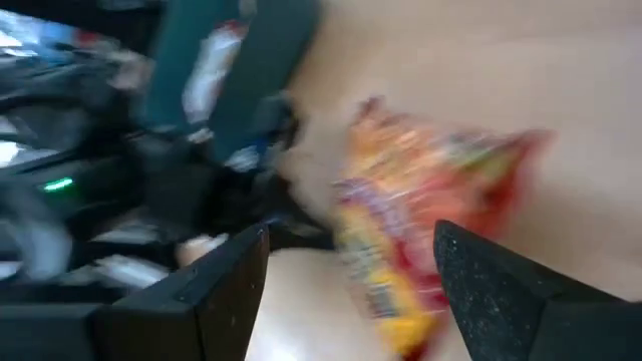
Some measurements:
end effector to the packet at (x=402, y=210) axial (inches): 2.4
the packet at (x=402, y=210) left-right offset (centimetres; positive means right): 3.2
